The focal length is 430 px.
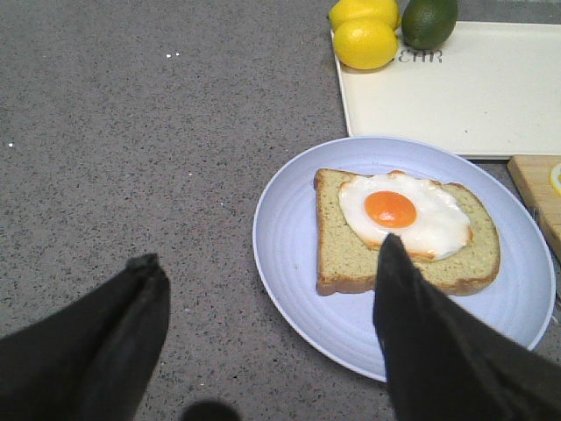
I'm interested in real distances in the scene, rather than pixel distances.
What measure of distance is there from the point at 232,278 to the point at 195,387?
0.082m

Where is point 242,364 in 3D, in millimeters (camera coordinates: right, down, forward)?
(-26, 117, 293)

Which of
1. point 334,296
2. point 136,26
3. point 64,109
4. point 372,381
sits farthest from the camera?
point 136,26

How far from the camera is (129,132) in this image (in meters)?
0.443

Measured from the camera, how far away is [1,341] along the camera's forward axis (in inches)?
2.77

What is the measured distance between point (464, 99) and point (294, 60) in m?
0.208

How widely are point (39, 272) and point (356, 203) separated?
0.825ft

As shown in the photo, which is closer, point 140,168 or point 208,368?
point 208,368

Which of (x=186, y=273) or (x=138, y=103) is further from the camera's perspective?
(x=138, y=103)

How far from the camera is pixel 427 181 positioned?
365 mm

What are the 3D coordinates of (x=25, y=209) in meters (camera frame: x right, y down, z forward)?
(-0.219, 0.016, 0.372)

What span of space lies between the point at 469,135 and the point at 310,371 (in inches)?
11.79

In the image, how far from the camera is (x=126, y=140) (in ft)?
1.423

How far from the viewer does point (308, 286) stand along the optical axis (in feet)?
1.067

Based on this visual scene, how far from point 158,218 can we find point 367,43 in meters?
0.302

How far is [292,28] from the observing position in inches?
23.38

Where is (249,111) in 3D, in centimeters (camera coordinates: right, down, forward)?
(-3.5, -8.7, 47.1)

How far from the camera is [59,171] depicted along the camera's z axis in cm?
40.3

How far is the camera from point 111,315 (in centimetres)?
8.1

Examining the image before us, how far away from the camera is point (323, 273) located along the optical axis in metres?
0.313

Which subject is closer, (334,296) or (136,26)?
(334,296)

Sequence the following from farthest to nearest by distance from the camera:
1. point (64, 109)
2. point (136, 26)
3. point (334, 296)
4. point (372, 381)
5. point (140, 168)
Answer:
point (136, 26)
point (64, 109)
point (140, 168)
point (334, 296)
point (372, 381)
